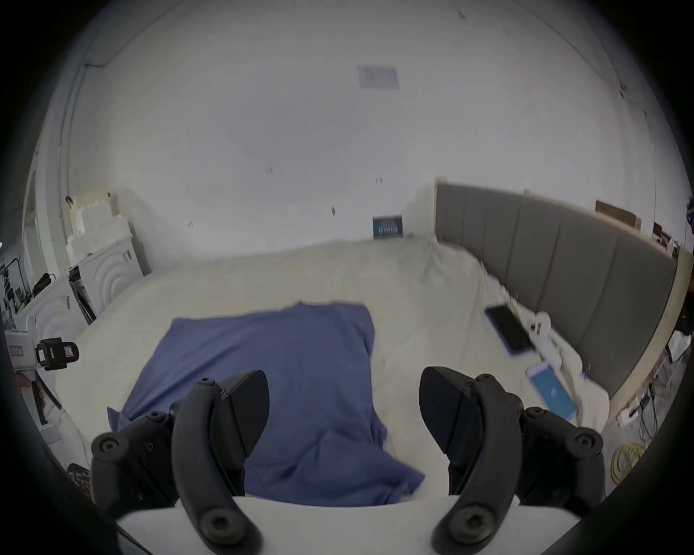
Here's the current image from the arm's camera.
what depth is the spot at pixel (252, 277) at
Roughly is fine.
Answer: 82 centimetres
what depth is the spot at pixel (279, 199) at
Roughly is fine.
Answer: 109 centimetres
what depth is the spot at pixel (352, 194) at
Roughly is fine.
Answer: 110 centimetres
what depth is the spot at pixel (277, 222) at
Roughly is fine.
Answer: 114 centimetres
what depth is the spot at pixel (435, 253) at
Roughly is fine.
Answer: 82 centimetres
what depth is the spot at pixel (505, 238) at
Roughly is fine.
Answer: 51 centimetres
